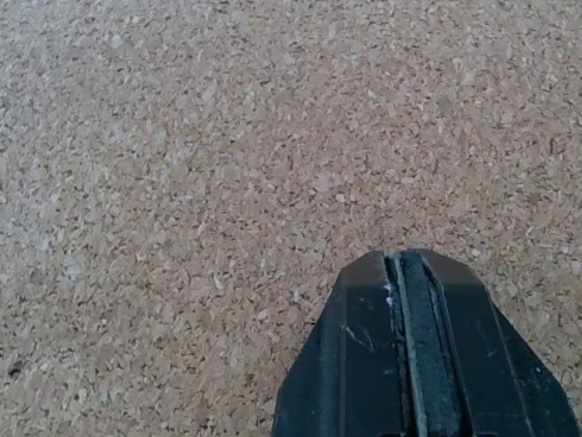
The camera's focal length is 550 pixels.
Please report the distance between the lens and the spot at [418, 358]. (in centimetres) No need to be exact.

That's 7 cm.

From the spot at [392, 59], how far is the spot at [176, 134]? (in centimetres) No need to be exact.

About 6 cm apart.

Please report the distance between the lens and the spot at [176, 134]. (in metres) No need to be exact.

The camera is 0.13 m from the spot at [176, 134].

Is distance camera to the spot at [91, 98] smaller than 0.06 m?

No

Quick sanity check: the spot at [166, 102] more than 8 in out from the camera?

No

